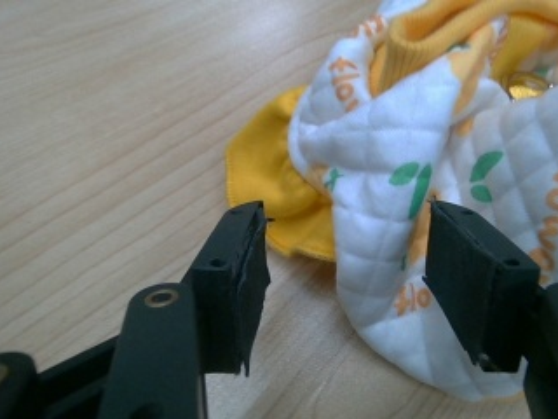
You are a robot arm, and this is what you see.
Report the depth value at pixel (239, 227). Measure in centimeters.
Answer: Along the camera's viewing axis, pixel (239, 227) is 8.7 centimeters out.
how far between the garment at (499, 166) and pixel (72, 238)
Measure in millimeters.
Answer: A string stretched from the garment at (499, 166) to pixel (72, 238) would measure 150 millimeters.
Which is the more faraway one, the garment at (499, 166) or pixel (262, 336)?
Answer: Seen from the camera, of the garment at (499, 166) and pixel (262, 336) the further one is pixel (262, 336).
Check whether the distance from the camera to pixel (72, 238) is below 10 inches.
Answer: yep
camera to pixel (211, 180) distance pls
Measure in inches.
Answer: The camera is separated from pixel (211, 180) by 6.3 inches.
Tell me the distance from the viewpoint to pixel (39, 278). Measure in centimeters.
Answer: Looking through the camera, pixel (39, 278) is about 14.4 centimeters away.
